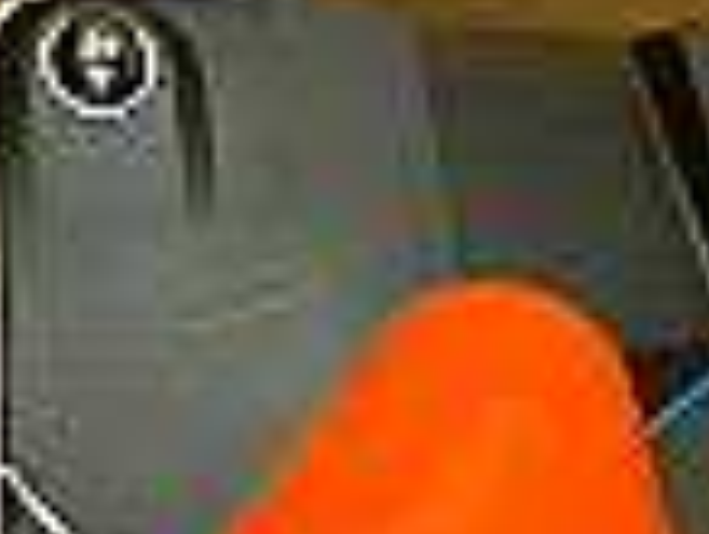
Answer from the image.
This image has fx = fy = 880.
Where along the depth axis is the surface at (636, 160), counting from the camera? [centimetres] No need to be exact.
58
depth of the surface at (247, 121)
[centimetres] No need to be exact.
48
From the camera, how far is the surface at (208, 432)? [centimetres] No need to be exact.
42
